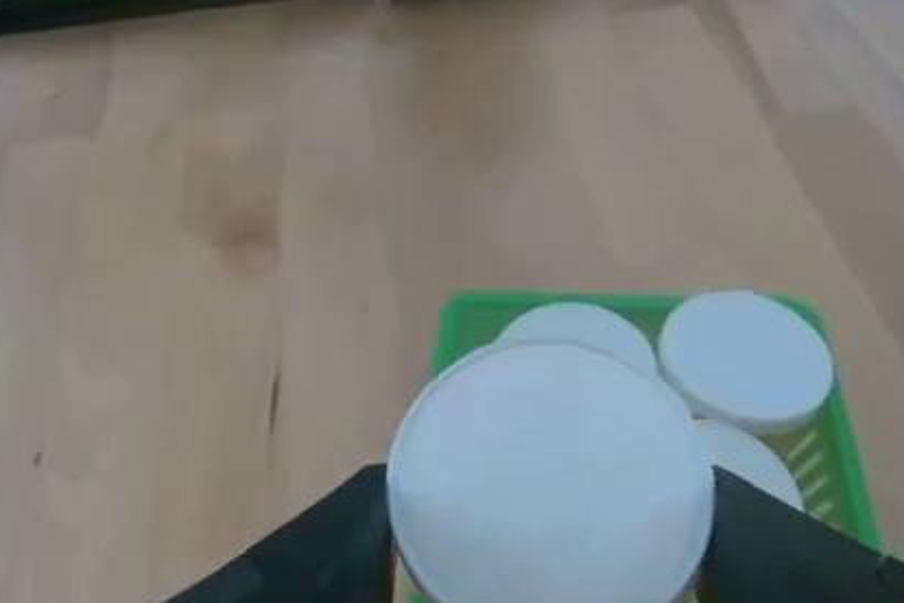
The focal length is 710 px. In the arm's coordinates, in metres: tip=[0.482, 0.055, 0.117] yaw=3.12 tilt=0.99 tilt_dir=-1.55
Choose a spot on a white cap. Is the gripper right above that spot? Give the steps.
White cap: pixel (549, 481)
Going straight down, the gripper lands at: (539, 509)
Gap right in the picture ≈ 0.001 m
Gap up in the picture ≈ -0.002 m
Picture right, in the arm's axes = (cos(yaw), sin(yaw)) = (cos(3.12), sin(3.12)) = (-1.000, 0.022)
Picture up, in the arm's axes = (-sin(yaw), cos(yaw)) = (-0.022, -1.000)
Move = gap right · picture right + gap up · picture up = 0.001 · (-1.000, 0.022) + (-0.002) · (-0.022, -1.000) = (-0.001, 0.002) m
Target = tip + move = (0.482, 0.055) + (-0.001, 0.002) = (0.481, 0.057) m
Length of the move = √((-0.001)² + 0.002²) = 0.002 m
Lined up (within 0.02 m)? 0.002 < 0.02, so yes
